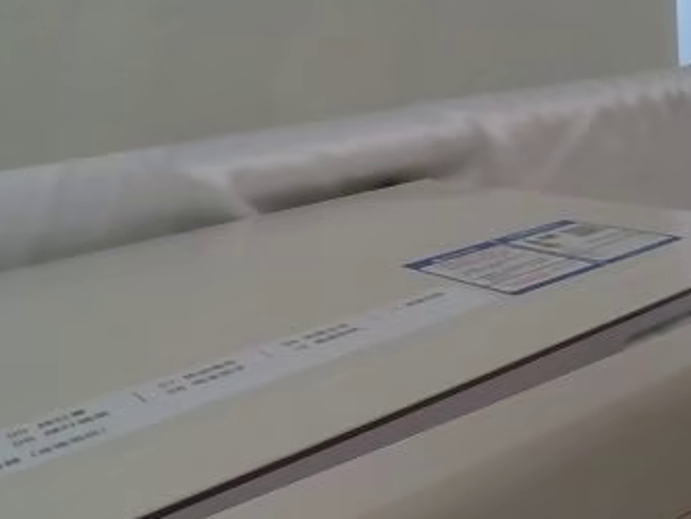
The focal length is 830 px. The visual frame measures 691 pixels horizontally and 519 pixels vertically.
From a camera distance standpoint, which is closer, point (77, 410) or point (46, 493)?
point (46, 493)

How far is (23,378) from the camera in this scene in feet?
0.81

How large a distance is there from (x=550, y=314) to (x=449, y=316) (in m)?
0.03

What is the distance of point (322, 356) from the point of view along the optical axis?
232 millimetres

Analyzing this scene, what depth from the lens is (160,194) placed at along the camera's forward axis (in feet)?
1.46

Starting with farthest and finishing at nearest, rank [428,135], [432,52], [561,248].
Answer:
[432,52] → [428,135] → [561,248]

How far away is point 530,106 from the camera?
0.57 m

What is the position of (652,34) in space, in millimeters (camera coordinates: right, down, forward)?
(329, -243, 855)

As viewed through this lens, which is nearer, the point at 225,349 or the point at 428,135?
the point at 225,349

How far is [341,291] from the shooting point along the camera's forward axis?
293mm

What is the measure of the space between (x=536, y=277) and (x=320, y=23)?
15.83 inches

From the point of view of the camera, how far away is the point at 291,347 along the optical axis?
0.792ft

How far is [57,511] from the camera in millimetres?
175

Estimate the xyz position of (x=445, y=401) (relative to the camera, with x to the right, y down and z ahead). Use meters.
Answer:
(0.024, 0.034, 0.196)

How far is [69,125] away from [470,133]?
25.2cm

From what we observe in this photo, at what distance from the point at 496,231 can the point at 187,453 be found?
0.673 feet

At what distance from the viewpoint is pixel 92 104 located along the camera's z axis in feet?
1.80

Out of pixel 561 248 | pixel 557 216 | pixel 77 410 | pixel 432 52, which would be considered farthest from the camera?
pixel 432 52

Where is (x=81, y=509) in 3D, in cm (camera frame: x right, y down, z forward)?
(-5.3, 5.1, 17.4)

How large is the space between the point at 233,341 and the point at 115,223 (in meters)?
0.20

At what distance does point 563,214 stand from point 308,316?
162mm

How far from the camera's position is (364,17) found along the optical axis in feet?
2.13

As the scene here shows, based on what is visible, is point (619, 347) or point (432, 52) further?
point (432, 52)
